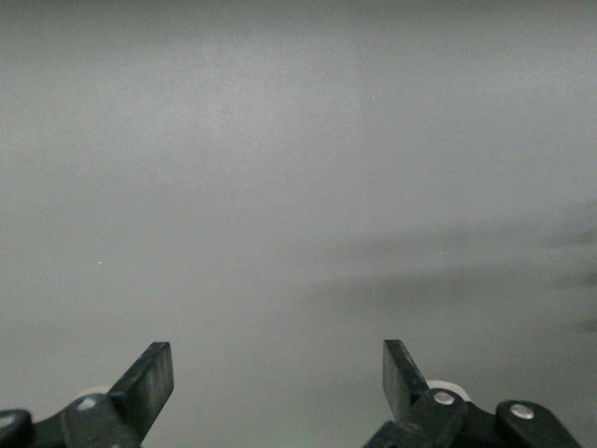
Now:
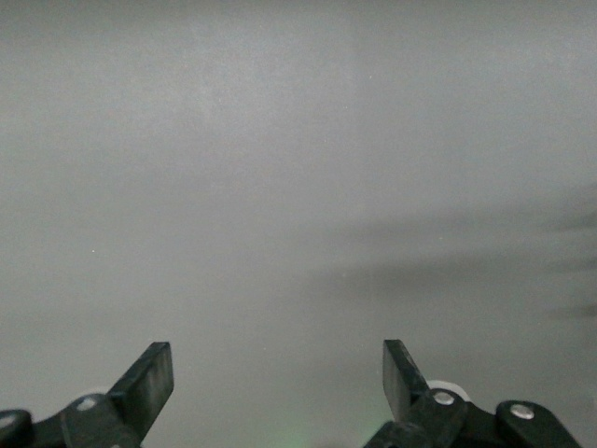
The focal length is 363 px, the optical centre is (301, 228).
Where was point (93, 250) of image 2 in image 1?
[100, 262]
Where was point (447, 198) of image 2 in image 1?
[448, 214]
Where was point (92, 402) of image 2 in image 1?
on the gripper
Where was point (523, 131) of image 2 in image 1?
[521, 150]
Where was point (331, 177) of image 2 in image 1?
[335, 193]
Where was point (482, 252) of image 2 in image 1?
[483, 267]
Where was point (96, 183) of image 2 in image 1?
[105, 196]
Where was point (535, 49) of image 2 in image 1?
[532, 72]
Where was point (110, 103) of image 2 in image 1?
[122, 119]
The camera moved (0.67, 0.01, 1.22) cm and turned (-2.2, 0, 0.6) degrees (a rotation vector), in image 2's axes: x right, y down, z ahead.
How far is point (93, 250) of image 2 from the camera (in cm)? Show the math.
In image 1: (100, 262)
Lens distortion: small
Corrected for the turn = (100, 262) rotated by (2.2, 0, -0.6) degrees = (101, 250)
Shift in x = 101 - 93 = 8 px, too small to triangulate
Depth by eye ~ 57.2 cm
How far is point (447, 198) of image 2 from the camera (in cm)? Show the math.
In image 1: (448, 214)
Lens distortion: small
Corrected for the turn = (448, 214) rotated by (2.2, 0, -0.6) degrees = (448, 198)
Shift in x = 448 - 447 = 1 px, too small to triangulate
Depth by eye ~ 53.4 cm
